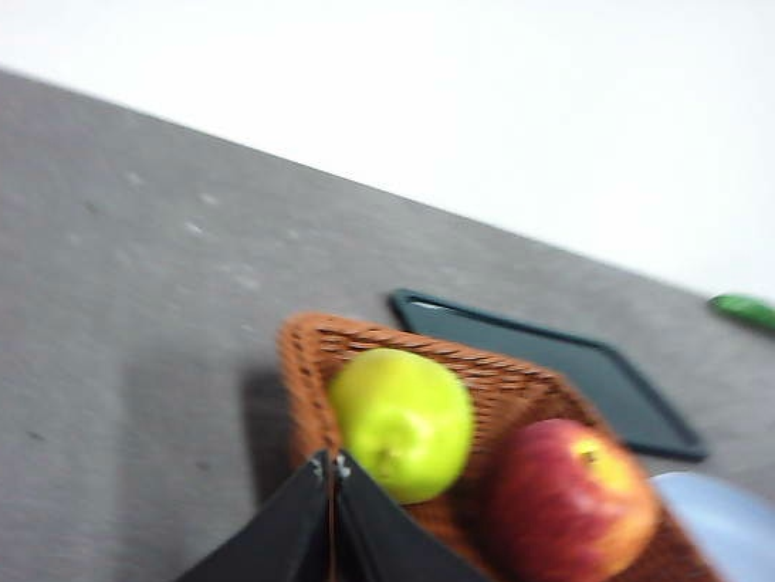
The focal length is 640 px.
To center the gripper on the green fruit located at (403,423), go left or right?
Right
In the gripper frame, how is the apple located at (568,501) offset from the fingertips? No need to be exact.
Right: 10 centimetres, down: 8 centimetres, forward: 11 centimetres
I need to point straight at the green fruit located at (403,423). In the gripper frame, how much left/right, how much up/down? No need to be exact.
Right: 3 centimetres, down: 5 centimetres
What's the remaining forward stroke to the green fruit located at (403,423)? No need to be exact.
About 12 centimetres
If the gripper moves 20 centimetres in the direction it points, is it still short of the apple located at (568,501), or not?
No
